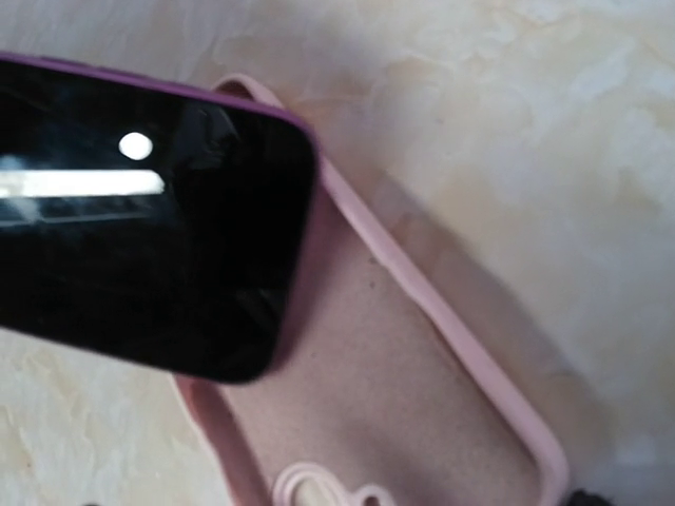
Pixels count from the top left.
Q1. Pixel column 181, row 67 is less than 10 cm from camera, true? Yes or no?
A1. no

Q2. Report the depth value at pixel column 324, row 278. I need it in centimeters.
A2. Looks like 13.4 cm.

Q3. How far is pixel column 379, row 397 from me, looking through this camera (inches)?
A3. Around 4.7 in.

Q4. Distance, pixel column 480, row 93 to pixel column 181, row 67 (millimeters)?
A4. Close to 123 mm.

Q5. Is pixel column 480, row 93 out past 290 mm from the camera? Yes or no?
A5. no

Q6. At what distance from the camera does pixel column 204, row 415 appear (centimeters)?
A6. Looks like 14.9 cm.

